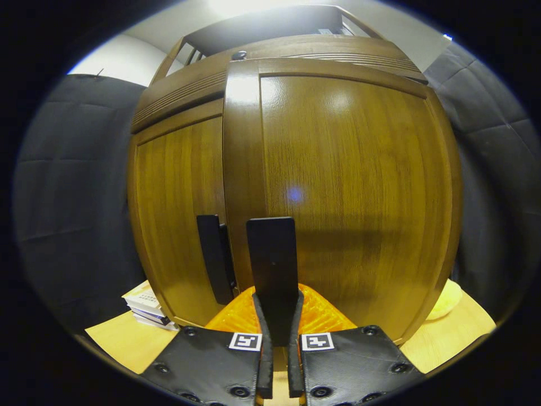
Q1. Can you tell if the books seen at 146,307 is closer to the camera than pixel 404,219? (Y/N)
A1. N

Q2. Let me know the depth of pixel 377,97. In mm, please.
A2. roughly 146 mm

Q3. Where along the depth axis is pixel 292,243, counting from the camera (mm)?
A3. roughly 112 mm

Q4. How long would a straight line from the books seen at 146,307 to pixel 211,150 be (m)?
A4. roughly 0.536 m

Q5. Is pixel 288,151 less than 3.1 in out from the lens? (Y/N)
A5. N

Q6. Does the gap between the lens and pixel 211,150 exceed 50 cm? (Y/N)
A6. N

